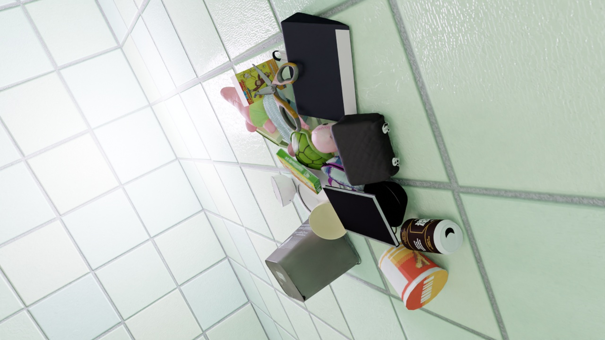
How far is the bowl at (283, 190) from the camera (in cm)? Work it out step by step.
Edge pixels: (277, 174), (288, 204)
True size ~ 10.9 cm
Apparent size = sqrt((288 - 277)**2 + (204 - 174)**2) = 32 px
Focal length ~ 430 px
Distance from the camera = focal length * true size / apparent size = 430 * 10.9 / 32 = 146.5 cm
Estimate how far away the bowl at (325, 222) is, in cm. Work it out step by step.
Edge pixels: (318, 204), (337, 239)
True size ~ 11.5 cm
Apparent size = sqrt((337 - 318)**2 + (239 - 204)**2) = 40 px
Distance from the camera = focal length * true size / apparent size = 430 * 11.5 / 40 = 123.6 cm
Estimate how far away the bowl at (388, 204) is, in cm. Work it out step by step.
Edge pixels: (367, 184), (399, 225)
True size ~ 12.1 cm
Apparent size = sqrt((399 - 367)**2 + (225 - 184)**2) = 52 px
Distance from the camera = focal length * true size / apparent size = 430 * 12.1 / 52 = 100.1 cm
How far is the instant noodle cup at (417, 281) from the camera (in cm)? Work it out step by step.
Edge pixels: (390, 247), (428, 303)
True size ~ 16.1 cm
Apparent size = sqrt((428 - 390)**2 + (303 - 247)**2) = 68 px
Distance from the camera = focal length * true size / apparent size = 430 * 16.1 / 68 = 101.8 cm
